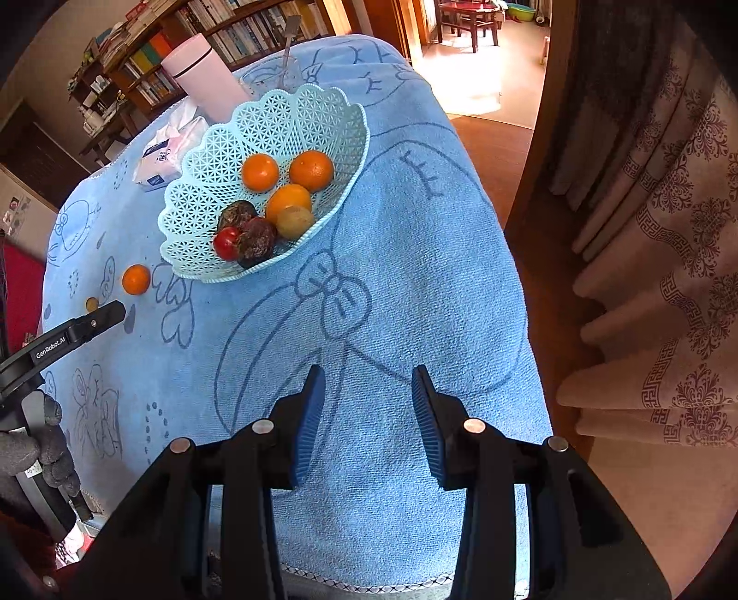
Quick one: the surface at (180, 447) or the surface at (276, 97), which is farther out from the camera? Tell me briefly.

The more distant is the surface at (276, 97).

which is deeper the surface at (475, 134) or the surface at (164, 425)
Tell me briefly.

Probably the surface at (475, 134).

depth from camera for the surface at (532, 452)
Use millimetres. A rough figure will do. Tell me briefly.

I'd say 69 millimeters.

For this image, determine the depth of the surface at (149, 380). Use millimetres. A rough figure will do. Tell me briefly.

Roughly 234 millimeters from the viewpoint.

How far off is the surface at (311, 284) from whoever took this picture (millimetres)? A rough figure will do. Tell me briefly.

It's about 215 millimeters away.

What is the distance between the surface at (475, 134) and the surface at (164, 425), measured point to point (millimetres)? A rough figure will do. Tell me briefly.

Just about 1484 millimeters.

how far the surface at (180, 447) from the surface at (149, 380)
Use millimetres. A rough figure will do. Tell me briefly.

Approximately 252 millimeters.

What distance is there between the surface at (311, 284) and the surface at (532, 452) (millimetres)? A rough figure will do. Tell me briefly.

Roughly 184 millimeters in a straight line.

